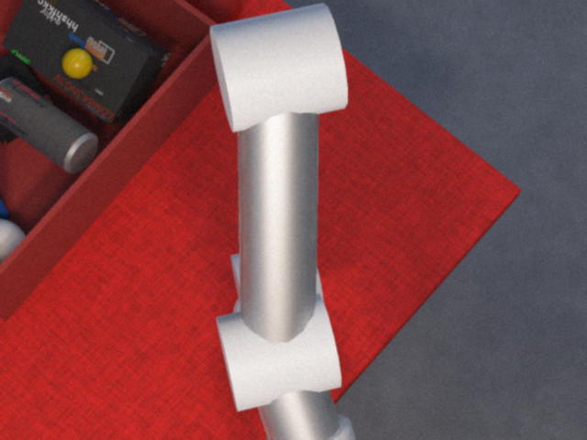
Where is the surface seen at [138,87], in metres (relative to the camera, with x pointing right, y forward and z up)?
(-0.180, 1.515, 0.154)

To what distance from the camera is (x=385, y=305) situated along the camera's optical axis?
4.919 feet

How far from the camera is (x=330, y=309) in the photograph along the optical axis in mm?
1496

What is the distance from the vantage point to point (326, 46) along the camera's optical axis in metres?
0.863

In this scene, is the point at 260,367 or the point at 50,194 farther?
the point at 50,194

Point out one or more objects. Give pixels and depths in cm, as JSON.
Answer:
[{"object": "box", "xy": [106, 45], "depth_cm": 149.5}]

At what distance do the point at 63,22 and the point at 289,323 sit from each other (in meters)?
0.694

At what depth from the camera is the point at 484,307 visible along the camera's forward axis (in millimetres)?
2196

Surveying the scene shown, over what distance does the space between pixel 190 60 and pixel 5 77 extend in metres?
0.242

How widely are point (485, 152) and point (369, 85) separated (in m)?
0.742

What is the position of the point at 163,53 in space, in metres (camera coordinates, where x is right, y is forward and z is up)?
(-0.151, 1.516, 0.194)

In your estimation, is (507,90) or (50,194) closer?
(50,194)

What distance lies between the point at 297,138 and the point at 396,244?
650mm

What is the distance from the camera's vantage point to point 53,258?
148.6cm

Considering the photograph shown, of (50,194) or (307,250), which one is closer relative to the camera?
(307,250)

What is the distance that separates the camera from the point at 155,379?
4.804ft

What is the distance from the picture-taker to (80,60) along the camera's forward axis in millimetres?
1477

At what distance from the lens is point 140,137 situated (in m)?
1.479
